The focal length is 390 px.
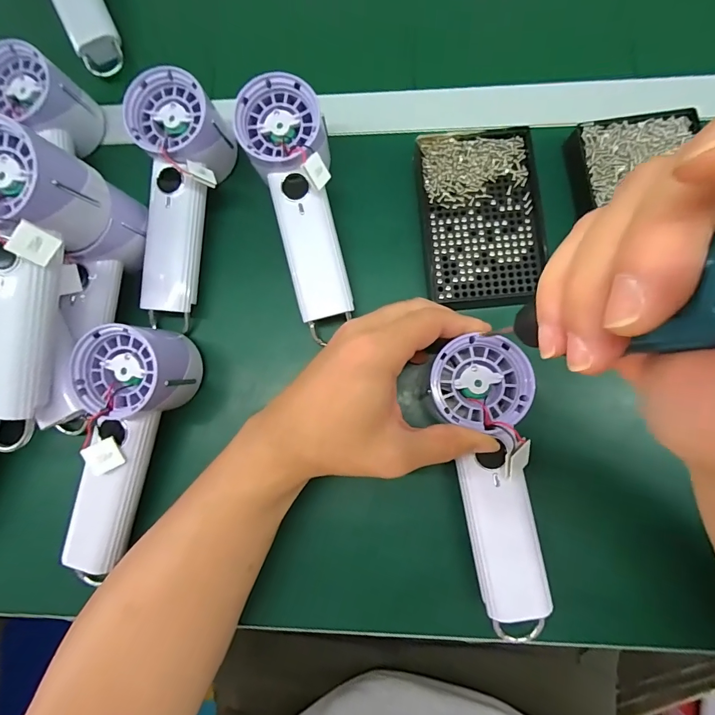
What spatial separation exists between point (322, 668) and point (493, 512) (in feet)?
1.06

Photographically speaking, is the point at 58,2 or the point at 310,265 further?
the point at 58,2

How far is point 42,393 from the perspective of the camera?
0.817 feet

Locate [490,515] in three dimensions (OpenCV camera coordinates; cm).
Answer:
(8.4, 10.0, 24.3)

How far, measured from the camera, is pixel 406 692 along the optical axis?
339mm

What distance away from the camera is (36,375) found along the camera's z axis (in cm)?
24.2

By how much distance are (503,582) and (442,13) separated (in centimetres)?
83.8

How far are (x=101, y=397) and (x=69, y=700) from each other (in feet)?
0.57

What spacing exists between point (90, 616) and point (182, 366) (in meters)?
0.16

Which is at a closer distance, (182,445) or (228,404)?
(182,445)

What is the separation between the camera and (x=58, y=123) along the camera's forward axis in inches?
12.40

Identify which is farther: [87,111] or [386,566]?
[87,111]

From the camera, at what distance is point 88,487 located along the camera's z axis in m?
0.27

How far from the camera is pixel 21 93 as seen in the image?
305 millimetres

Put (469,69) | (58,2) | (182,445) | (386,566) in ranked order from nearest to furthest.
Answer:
(386,566)
(182,445)
(58,2)
(469,69)

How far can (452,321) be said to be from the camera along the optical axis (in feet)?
0.78

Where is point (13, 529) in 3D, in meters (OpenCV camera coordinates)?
(-0.307, 0.154, 0.346)

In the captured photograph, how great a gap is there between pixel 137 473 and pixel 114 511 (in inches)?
1.10

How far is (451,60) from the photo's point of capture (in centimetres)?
70.9

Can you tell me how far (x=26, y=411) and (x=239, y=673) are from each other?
345 mm

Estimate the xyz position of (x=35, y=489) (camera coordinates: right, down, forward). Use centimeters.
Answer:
(-29.2, 12.0, 35.1)

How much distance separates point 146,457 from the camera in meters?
0.29

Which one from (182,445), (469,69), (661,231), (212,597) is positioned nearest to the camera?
(661,231)
